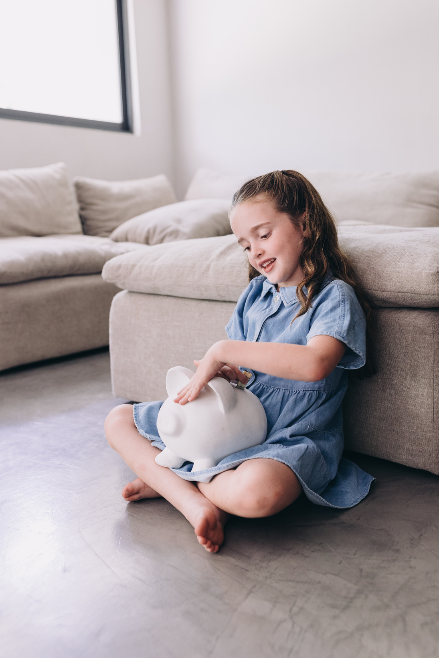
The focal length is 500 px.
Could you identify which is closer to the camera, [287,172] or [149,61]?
[287,172]

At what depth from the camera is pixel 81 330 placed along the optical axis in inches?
79.4

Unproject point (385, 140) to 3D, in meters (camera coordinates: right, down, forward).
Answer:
(0.81, -0.93, 2.48)

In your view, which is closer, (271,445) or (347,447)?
(271,445)

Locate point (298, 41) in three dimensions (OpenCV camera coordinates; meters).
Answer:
(0.43, -1.55, 2.71)

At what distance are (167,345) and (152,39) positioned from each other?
9.29 feet

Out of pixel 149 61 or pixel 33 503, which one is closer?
pixel 33 503

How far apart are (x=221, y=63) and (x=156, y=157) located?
74 centimetres

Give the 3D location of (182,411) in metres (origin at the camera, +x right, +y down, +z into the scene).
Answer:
(-0.06, 0.14, 0.84)

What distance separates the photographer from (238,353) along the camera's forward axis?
2.78ft

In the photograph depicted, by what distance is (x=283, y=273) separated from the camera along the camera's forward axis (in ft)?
3.04

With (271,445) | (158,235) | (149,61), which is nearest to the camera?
(271,445)

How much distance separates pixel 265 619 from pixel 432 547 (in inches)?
12.0

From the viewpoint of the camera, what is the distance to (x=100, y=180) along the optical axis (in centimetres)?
300

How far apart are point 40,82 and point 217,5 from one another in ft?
3.81

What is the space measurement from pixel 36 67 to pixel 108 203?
0.94 m

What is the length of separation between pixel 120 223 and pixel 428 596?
243 centimetres

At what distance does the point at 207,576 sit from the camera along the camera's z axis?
72 cm

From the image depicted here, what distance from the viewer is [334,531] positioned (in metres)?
0.82

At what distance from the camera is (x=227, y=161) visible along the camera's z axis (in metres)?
3.23

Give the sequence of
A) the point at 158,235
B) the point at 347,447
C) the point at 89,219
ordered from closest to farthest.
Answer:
the point at 347,447 → the point at 158,235 → the point at 89,219

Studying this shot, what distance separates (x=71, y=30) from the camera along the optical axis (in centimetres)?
304

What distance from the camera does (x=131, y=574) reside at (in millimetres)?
738
